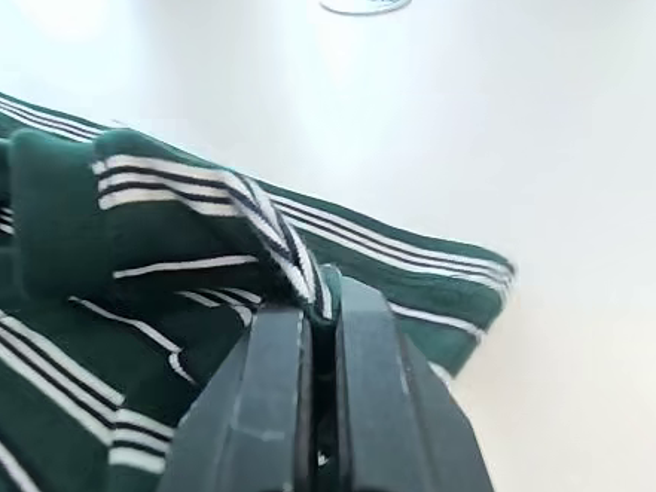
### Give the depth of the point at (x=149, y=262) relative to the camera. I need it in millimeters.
100

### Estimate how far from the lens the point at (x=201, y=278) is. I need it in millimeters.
100

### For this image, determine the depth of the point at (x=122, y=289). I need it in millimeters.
103

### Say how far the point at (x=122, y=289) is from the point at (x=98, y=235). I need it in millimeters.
17

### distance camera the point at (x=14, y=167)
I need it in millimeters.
118

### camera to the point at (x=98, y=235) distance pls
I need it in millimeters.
110

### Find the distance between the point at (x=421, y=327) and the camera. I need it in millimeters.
106

